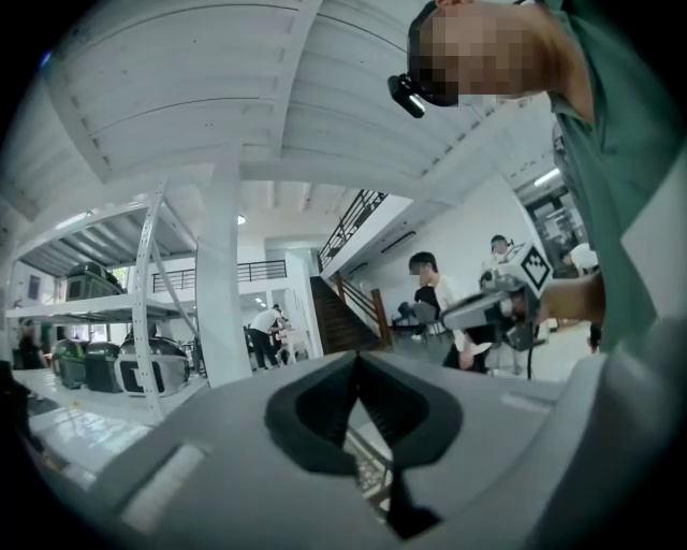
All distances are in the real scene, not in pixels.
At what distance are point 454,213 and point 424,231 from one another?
33.83 inches

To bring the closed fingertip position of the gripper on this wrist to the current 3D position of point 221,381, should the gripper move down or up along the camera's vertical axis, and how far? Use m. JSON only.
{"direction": "down", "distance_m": 0.566}

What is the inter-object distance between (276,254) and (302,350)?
4.820m

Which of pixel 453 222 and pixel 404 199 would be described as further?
pixel 453 222

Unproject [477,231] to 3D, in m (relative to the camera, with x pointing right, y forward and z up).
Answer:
(2.473, 2.588, 0.801)

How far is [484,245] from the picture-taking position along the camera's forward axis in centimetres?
250.1

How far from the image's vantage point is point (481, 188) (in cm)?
233.5

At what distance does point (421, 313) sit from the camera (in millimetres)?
2799

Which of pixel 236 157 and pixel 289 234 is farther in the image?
pixel 289 234

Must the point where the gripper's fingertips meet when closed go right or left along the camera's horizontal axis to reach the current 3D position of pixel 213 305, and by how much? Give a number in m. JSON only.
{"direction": "left", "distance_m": 0.806}

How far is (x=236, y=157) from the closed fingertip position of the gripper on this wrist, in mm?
1785

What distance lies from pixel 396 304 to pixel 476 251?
2.740 meters

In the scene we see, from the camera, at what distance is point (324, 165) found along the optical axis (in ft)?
4.839

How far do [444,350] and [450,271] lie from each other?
5.757ft

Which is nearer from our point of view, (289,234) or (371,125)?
(371,125)

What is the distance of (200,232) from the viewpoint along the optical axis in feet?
2.762

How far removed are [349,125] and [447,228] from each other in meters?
2.900

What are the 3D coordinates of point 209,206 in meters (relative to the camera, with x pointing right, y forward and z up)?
(-1.002, 0.907, 0.479)

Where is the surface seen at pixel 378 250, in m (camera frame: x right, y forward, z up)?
(0.921, 4.932, 0.689)

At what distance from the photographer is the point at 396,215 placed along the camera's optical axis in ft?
9.220

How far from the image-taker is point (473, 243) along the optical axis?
268.4 cm

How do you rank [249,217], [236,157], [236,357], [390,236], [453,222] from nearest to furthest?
[236,357] < [236,157] < [453,222] < [390,236] < [249,217]

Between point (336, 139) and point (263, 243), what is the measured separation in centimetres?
638.0

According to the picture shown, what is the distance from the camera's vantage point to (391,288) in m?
4.925

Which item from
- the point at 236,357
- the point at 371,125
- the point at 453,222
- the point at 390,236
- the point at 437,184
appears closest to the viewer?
the point at 236,357

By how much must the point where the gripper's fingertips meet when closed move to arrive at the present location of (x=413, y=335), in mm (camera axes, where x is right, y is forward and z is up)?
(1478, 3305, -1381)

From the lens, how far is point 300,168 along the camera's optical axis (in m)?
1.398
